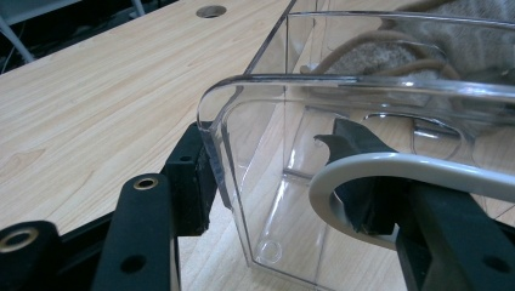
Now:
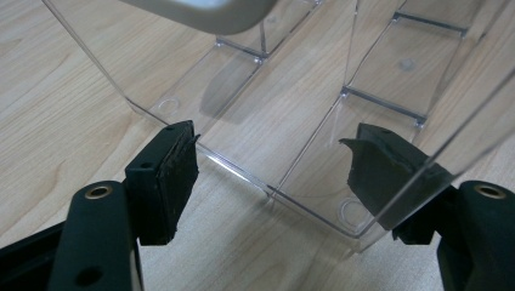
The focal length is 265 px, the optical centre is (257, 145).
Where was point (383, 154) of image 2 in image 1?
on the gripper
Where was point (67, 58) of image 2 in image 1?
[91, 176]
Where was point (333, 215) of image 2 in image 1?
out of view
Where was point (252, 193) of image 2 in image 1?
out of view
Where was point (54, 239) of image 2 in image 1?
on the gripper
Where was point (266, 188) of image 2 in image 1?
out of view
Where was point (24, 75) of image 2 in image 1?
[48, 193]
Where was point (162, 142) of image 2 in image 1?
on the gripper
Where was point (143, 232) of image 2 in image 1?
on the gripper
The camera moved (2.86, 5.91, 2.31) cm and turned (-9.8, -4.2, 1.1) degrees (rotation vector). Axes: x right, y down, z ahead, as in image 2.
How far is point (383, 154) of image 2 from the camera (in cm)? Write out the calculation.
In image 1: it moves with the camera, so can't triangulate
Estimated depth ≈ 7.8 cm
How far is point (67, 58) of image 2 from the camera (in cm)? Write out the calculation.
In image 1: (91, 176)
Lens distortion: small
With the camera's turn undone = (91, 176) rotated by (9.8, 4.2, -1.1) degrees = (118, 133)
Parallax in y = 133 − 58 = 75 px
Pixels from centre = 133 − 145 = -12 px
Depth = (focal length × move down − pixels from centre × move ahead) ÷ parallax = (265 × 5.91 − (-12) × 2.31) ÷ 75 = (1566.15 − (-27.72)) ÷ 75 = 1593.87 ÷ 75 = 21.3 cm
